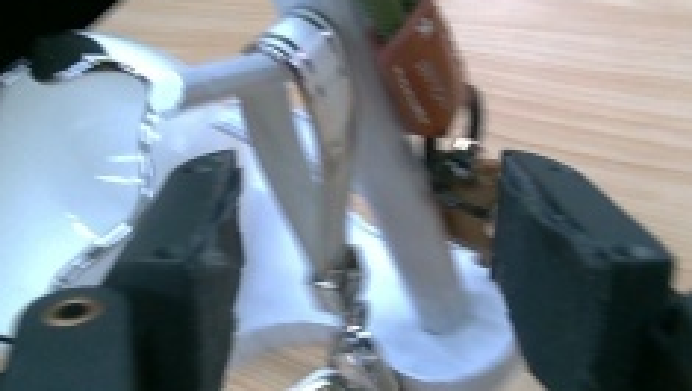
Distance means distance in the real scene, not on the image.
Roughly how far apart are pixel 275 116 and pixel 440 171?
0.210 feet

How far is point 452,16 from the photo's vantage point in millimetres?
371

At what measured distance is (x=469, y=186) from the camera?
0.18 meters

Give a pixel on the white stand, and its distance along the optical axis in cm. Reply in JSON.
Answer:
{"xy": [431, 242], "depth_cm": 19.6}

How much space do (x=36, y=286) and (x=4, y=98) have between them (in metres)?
0.08

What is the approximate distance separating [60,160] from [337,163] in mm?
193

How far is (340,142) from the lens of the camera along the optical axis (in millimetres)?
145

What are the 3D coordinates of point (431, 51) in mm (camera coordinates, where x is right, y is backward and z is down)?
(19, -145, -33)

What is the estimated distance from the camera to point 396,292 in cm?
24.4

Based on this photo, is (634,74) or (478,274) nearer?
(478,274)

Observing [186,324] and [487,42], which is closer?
[186,324]

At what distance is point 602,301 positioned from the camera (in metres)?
0.07

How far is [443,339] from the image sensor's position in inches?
8.88

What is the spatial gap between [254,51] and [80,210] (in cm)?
20.9

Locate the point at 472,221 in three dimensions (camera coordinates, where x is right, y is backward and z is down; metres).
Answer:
(0.039, -0.201, 0.008)

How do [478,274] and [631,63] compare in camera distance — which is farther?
[631,63]

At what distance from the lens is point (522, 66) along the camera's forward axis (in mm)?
324

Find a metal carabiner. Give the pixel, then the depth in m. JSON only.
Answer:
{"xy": [328, 127], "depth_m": 0.141}

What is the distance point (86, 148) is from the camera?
286mm
